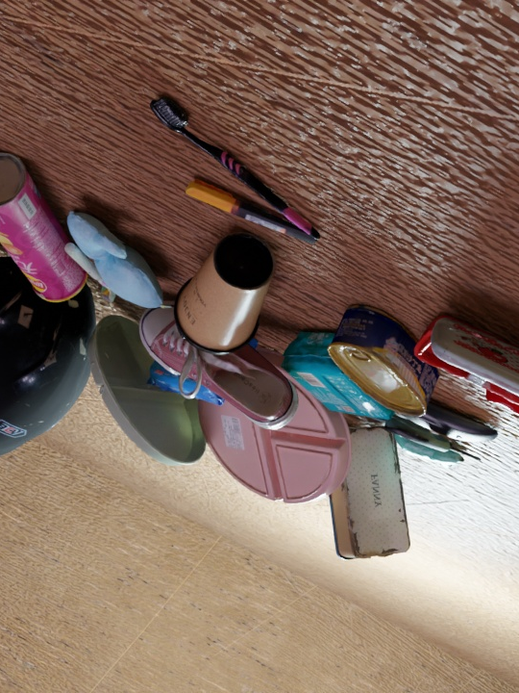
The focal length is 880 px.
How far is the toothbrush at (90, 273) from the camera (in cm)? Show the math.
Opposite edges: (66, 243), (115, 299)
True size parallel to the image plane ≈ 8.8 cm
Size in pixels = √((115 - 66)² + (299 - 243)²) = 74 px
Distance = focal length × true size / size in pixels = 880 × 8.8 / 74 = 104.6 cm
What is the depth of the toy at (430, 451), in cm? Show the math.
Opposite edges: (395, 440), (464, 460)
True size parallel to the image plane ≈ 9.2 cm
Size in pixels = √((464 - 395)² + (460 - 440)²) = 72 px
Distance = focal length × true size / size in pixels = 880 × 9.2 / 72 = 112.4 cm
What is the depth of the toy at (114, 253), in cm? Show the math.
Opposite edges: (66, 217), (163, 304)
True size parallel to the image plane ≈ 14.4 cm
Size in pixels = √((163 - 66)² + (304 - 217)²) = 130 px
Distance = focal length × true size / size in pixels = 880 × 14.4 / 130 = 97.5 cm
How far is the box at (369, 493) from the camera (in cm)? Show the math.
Opposite edges: (360, 427), (377, 556)
True size parallel to the image plane ≈ 17.0 cm
Size in pixels = √((377 - 360)² + (556 - 427)²) = 130 px
Distance = focal length × true size / size in pixels = 880 × 17.0 / 130 = 115.1 cm
